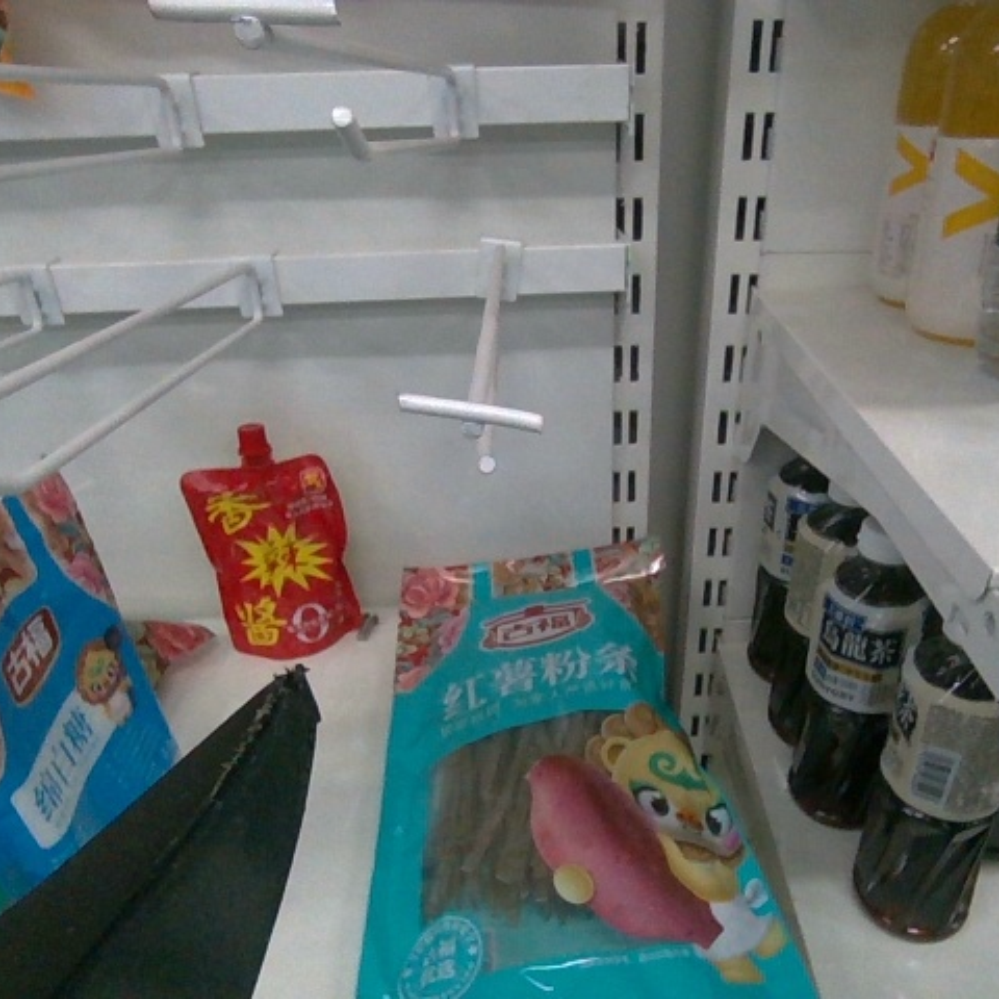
depth reading for the teal noodle packet seen at x=571, y=835 (centimeters) ... 40.5
horizontal and vertical fingertip correction for the teal noodle packet seen at x=571, y=835 (centimeters) ... 1.1 to the left and 26.8 down
the blue snack packet seen at x=19, y=689 axial distance ahead of gripper (centimeters) ... 18.0
TCP lateral offset to the blue snack packet seen at x=19, y=689 (centimeters) ... 23.3 to the left
